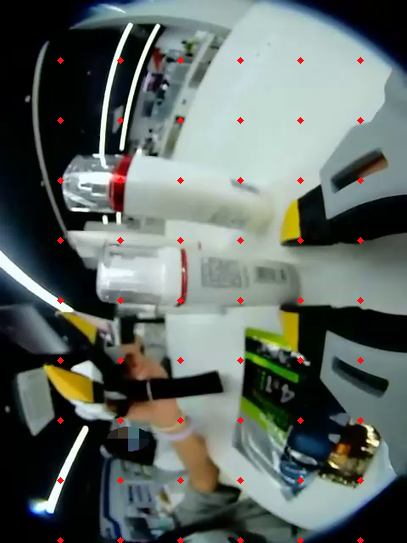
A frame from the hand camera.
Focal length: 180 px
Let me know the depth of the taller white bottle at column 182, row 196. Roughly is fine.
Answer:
117 mm
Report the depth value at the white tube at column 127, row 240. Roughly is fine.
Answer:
182 mm
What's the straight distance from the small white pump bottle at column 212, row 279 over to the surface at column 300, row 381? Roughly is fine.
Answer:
96 mm
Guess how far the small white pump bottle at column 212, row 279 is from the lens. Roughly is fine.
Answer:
92 mm
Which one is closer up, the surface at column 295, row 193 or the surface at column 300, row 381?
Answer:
The surface at column 300, row 381
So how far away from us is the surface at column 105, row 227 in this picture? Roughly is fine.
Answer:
4229 mm
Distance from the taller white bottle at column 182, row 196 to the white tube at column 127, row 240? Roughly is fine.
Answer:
95 mm
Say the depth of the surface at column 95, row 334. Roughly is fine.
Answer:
148 mm
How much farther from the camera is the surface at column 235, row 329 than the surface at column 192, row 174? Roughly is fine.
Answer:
75 mm
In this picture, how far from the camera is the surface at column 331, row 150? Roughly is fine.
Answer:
78 mm
